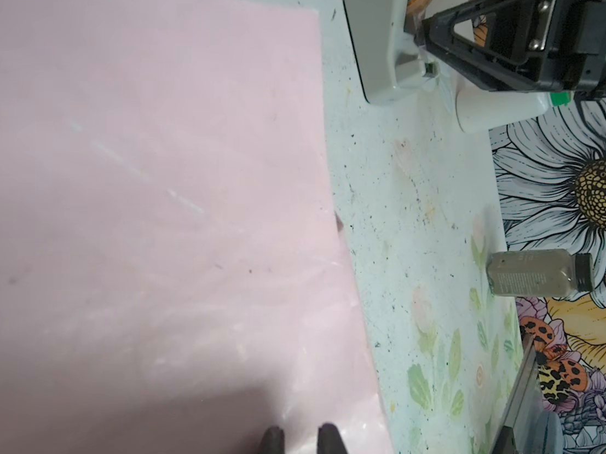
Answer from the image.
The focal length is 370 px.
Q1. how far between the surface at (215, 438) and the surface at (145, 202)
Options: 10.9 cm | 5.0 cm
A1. 5.0 cm

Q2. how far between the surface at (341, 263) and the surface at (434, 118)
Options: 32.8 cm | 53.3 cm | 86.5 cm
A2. 32.8 cm

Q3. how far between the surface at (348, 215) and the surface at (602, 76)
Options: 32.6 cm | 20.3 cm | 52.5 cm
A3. 20.3 cm

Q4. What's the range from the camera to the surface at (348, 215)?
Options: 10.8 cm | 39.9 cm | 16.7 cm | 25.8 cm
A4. 25.8 cm

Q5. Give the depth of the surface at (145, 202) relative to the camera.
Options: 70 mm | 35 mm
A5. 70 mm

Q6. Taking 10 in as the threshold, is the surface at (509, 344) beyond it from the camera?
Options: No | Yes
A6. Yes

